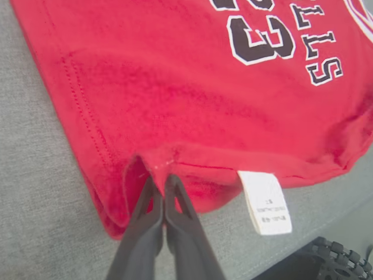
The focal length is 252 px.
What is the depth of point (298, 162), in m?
0.190
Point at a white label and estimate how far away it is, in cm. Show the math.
Position in the image: (265, 203)
Edge pixels: (258, 172), (274, 235)
Size in pixels = √((274 - 258)² + (235 - 172)²) = 65 px
True size ≈ 3.1 cm
Distance = focal length · true size / size in pixels = 252 · 3.1 / 65 = 12.0 cm
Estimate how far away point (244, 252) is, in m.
0.179
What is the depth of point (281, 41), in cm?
21.9
